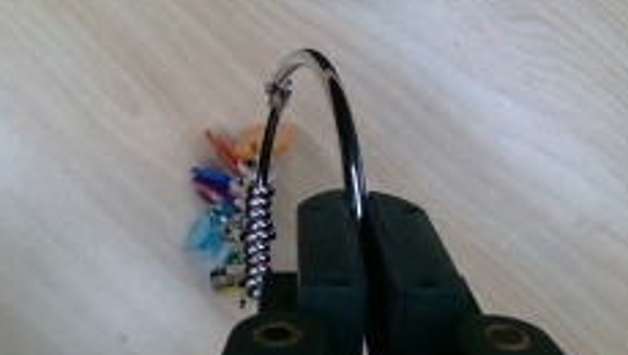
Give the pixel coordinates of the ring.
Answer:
(345, 132)

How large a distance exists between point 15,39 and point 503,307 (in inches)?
10.00

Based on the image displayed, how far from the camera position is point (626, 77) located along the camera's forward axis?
287mm

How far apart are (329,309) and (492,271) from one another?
0.219 meters

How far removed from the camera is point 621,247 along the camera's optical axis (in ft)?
0.943

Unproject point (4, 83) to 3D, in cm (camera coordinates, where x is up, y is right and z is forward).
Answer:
(4.1, -13.6, 26.0)

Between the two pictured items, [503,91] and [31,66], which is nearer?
[31,66]

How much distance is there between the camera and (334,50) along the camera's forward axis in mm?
274

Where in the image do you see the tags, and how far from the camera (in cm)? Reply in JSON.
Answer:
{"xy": [225, 222], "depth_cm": 25.7}

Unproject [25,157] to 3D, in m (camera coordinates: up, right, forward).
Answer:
(0.009, -0.128, 0.261)

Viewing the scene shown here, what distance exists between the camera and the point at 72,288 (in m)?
0.264

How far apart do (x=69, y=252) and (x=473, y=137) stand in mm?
193

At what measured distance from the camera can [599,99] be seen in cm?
28.6

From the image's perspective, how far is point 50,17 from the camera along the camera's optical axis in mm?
262

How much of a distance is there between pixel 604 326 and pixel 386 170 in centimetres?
13.4

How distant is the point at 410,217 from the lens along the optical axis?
0.108 meters

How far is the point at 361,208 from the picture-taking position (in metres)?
0.115
